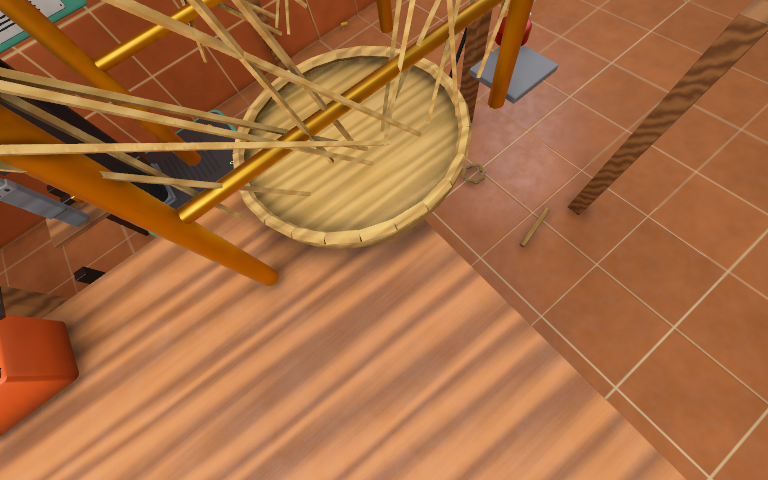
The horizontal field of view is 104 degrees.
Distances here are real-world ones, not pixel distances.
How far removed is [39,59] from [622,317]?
2.447 m

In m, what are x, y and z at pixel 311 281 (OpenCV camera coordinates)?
(-0.101, 0.058, 0.414)

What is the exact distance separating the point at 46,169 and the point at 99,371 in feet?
1.249

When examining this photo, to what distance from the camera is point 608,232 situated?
3.852 ft

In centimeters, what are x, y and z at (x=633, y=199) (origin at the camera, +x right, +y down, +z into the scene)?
(101.0, -16.4, 121.0)

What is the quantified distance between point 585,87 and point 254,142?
5.774 ft

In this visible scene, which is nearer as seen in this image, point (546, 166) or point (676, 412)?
point (676, 412)

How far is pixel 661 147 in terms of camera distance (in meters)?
1.278

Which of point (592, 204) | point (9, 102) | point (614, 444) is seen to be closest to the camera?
point (9, 102)

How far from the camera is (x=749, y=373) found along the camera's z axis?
94.7 centimetres

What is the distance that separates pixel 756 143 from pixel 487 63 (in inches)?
60.53

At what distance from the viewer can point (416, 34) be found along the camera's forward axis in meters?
1.762

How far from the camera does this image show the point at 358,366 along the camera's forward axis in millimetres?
364

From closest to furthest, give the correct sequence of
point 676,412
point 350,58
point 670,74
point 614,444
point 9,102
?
point 9,102 → point 614,444 → point 350,58 → point 676,412 → point 670,74

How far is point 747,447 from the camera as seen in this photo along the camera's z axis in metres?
0.883

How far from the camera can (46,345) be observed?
0.397 m

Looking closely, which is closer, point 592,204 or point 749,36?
point 749,36

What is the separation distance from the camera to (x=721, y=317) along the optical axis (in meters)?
1.015

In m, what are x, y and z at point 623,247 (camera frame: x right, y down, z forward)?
(0.918, 0.029, 1.145)

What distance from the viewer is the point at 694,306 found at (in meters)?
1.038

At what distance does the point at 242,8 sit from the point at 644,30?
2.179 metres

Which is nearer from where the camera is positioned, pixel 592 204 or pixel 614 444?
pixel 614 444

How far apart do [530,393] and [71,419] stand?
575mm
